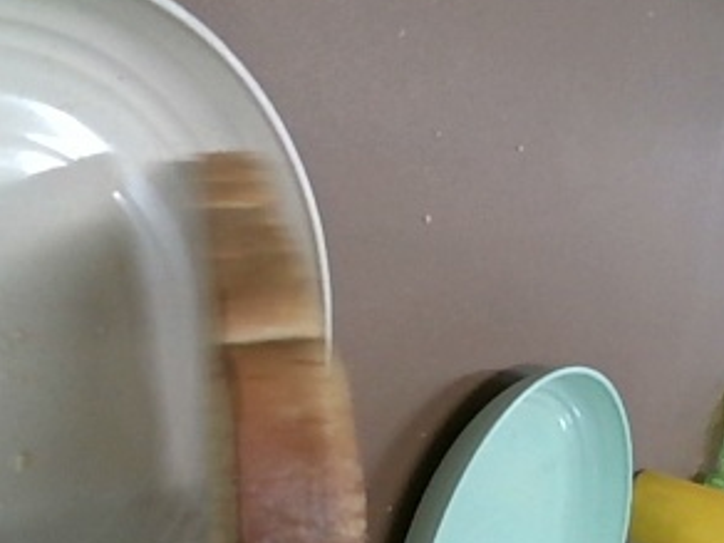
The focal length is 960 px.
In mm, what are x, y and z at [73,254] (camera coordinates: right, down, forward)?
(-73, -4, 243)

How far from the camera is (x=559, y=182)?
0.457 meters

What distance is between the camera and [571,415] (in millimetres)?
481

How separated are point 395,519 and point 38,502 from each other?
184 millimetres

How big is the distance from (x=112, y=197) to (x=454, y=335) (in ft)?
0.633

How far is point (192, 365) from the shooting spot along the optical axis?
0.906ft

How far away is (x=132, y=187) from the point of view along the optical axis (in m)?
0.254

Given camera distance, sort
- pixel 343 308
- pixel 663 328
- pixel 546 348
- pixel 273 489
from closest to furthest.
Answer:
pixel 273 489 → pixel 343 308 → pixel 546 348 → pixel 663 328

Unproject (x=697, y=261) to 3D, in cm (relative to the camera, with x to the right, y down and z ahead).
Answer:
(21.7, -0.6, 62.1)

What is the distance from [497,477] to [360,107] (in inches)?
7.66

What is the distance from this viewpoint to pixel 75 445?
0.821ft

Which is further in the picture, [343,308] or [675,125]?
[675,125]

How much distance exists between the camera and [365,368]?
14.17 inches

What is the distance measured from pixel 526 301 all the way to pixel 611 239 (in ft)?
0.296

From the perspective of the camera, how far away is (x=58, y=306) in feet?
0.791

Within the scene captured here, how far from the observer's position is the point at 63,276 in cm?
24.1

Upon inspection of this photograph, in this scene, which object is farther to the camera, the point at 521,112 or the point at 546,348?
the point at 546,348

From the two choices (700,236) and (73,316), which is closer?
(73,316)

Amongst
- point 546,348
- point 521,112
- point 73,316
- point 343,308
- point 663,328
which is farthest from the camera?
point 663,328

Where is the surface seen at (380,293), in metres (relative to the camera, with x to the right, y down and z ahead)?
(0.007, 0.009, 0.362)

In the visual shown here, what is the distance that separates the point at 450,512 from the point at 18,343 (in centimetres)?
23.2

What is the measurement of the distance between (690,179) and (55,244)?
17.59 inches

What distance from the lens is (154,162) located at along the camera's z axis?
256 mm
